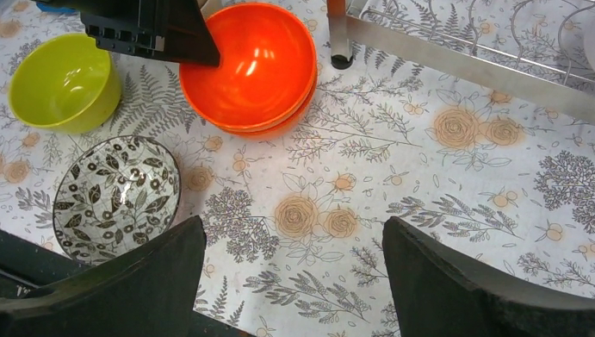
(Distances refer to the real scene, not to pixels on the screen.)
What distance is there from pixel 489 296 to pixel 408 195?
0.270m

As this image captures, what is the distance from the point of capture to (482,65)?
291 mm

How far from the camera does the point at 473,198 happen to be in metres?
0.325

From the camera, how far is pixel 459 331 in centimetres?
8.0

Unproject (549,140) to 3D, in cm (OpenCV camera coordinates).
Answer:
(22.7, -2.5, 33.4)

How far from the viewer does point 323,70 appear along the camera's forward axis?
397 millimetres

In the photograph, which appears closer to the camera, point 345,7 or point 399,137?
point 345,7

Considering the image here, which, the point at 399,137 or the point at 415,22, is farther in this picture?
the point at 415,22

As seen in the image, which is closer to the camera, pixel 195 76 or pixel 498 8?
pixel 195 76

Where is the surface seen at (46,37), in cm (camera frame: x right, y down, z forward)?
(-32.3, -16.8, 47.7)

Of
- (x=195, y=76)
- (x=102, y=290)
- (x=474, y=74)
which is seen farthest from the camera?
(x=195, y=76)

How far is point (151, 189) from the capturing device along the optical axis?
36.0cm

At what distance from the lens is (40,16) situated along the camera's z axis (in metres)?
0.494

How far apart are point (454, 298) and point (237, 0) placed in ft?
1.476

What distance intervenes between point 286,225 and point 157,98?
8.24 inches

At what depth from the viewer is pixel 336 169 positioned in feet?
1.159

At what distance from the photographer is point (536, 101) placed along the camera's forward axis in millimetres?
296

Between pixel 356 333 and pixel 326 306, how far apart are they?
3.2 cm

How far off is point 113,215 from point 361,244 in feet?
0.770

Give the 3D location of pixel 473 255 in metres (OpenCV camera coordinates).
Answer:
(0.146, 0.072, 0.307)

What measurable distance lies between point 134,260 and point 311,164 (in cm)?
27.0

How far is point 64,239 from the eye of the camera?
30.7 centimetres

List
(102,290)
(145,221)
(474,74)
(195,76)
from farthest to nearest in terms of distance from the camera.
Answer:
(145,221)
(195,76)
(474,74)
(102,290)
